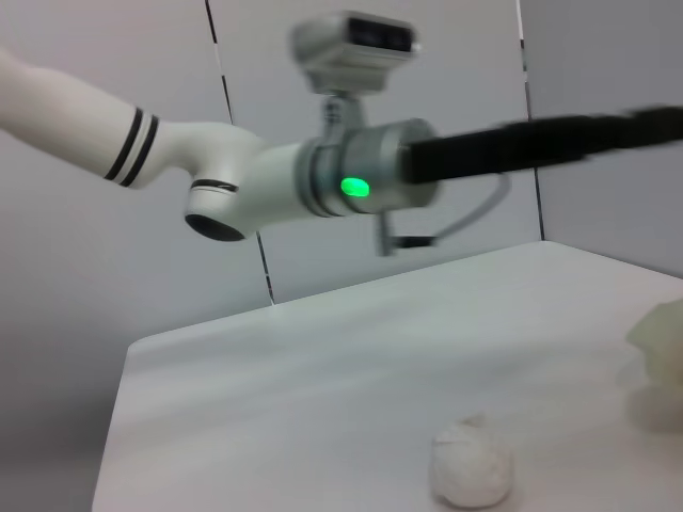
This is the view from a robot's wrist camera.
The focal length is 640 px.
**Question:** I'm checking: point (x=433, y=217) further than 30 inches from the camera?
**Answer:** yes

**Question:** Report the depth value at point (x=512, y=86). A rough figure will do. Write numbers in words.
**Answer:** thirty-six inches

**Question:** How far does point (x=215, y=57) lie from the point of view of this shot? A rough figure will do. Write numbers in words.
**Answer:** thirty-three inches

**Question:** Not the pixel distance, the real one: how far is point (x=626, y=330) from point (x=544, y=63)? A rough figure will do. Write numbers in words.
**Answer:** sixteen inches

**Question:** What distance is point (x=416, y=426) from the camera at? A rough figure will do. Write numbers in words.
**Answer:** twenty inches

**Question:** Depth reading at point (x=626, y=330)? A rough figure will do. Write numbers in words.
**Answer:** twenty-four inches

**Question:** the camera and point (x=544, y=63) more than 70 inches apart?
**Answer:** no

